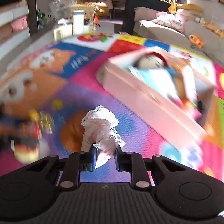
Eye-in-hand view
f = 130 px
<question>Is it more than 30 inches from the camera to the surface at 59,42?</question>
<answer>No</answer>
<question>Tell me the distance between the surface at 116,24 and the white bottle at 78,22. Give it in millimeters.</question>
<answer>2607 millimeters or so.</answer>
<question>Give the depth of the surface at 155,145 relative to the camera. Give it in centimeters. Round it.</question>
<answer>About 20 centimeters from the camera.</answer>
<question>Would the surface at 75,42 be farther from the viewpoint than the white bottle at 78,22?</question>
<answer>No</answer>
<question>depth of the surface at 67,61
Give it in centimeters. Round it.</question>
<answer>Maybe 33 centimeters.</answer>
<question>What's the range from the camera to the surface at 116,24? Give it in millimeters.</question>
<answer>Close to 2605 millimeters.</answer>
